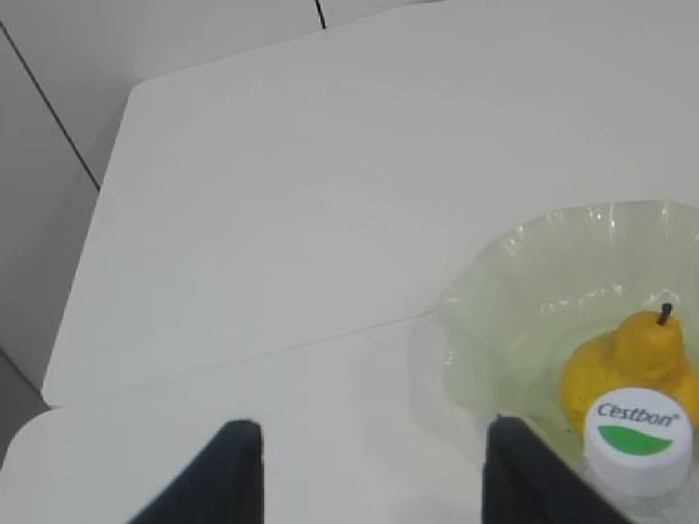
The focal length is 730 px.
What's the forward offset of the bottle cap at (640, 432) from the fingertips along the tool axis (meters)? Use a full sentence.
Ignoring sideways offset, the bottle cap at (640, 432) is ahead of the fingertips along the approach axis by 0.095 m.
Left or right of the gripper: the bottle cap at (640, 432)? Use a full sentence.
To reach the bottle cap at (640, 432), the hand has to go right.
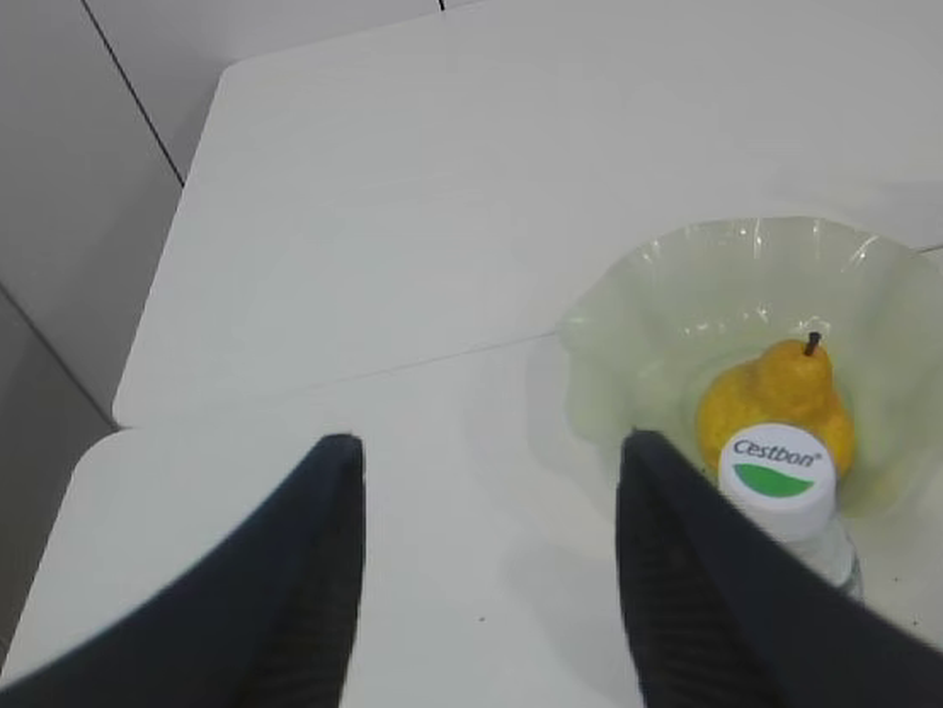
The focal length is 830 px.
What's the forward offset of the bottle cap at (777, 473) from the fingertips along the tool axis (meters)? Use a full sentence.
Ignoring sideways offset, the bottle cap at (777, 473) is ahead of the fingertips along the approach axis by 0.106 m.
Left or right of the gripper: the bottle cap at (777, 473)? Use a full sentence.
To reach the bottle cap at (777, 473), the hand has to go right.
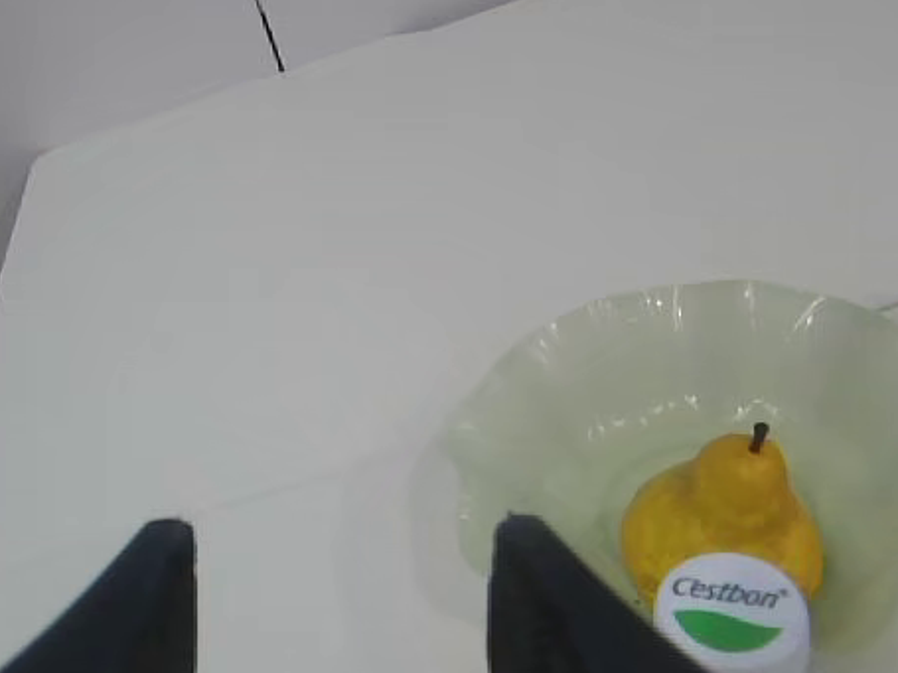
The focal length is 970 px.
What's the forward offset of the pear at (727, 500) from the fingertips along the tool axis (meters)? Use a full sentence.
Ignoring sideways offset, the pear at (727, 500) is ahead of the fingertips along the approach axis by 0.215 m.
Left or right of the gripper: the bottle cap at (731, 610)? Use a full sentence.
To reach the bottle cap at (731, 610), the hand has to go right.
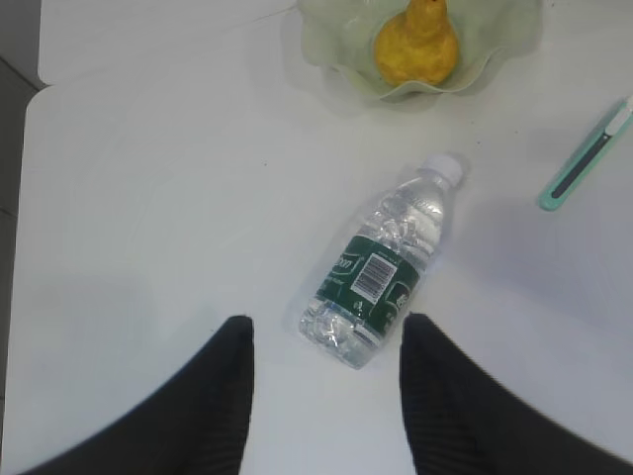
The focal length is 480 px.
What's the forward offset of the white cap at (447, 165) from the fingertips along the tool axis (meters)? Use a full sentence.
Ignoring sideways offset, the white cap at (447, 165) is ahead of the fingertips along the approach axis by 0.273 m.
Left or right of the gripper: the white cap at (447, 165)? Use a full sentence.
To reach the white cap at (447, 165), the hand has to go right.
